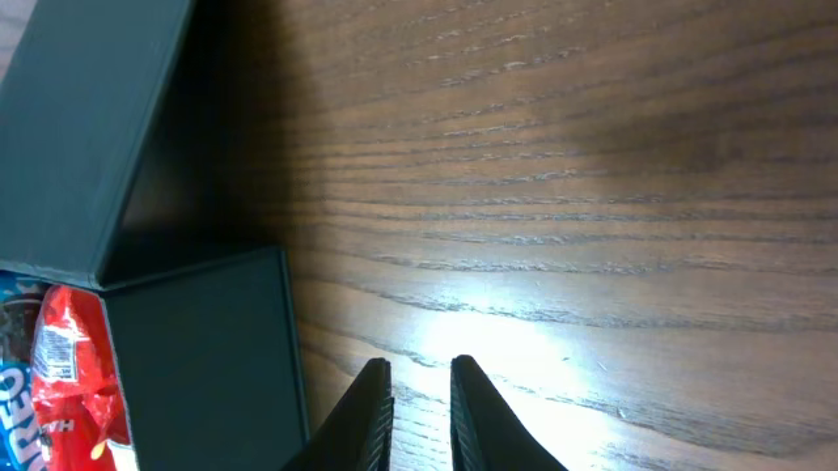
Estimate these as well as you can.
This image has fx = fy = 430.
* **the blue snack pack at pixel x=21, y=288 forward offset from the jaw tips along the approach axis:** 13 centimetres
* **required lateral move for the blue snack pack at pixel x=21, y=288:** left
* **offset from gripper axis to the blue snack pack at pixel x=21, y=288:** left: 22 centimetres, down: 5 centimetres
